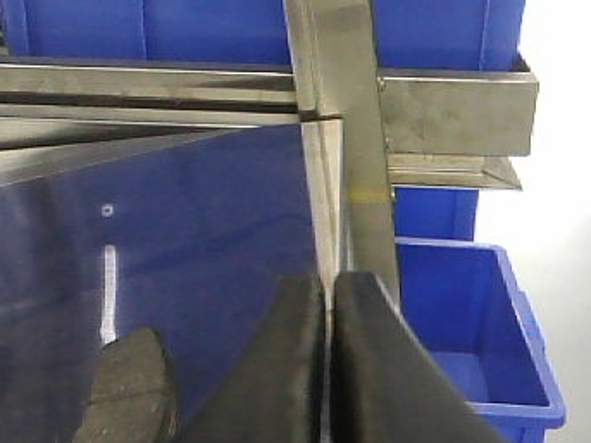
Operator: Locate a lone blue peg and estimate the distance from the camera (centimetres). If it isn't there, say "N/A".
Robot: N/A
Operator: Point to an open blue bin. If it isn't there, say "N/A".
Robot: (481, 331)
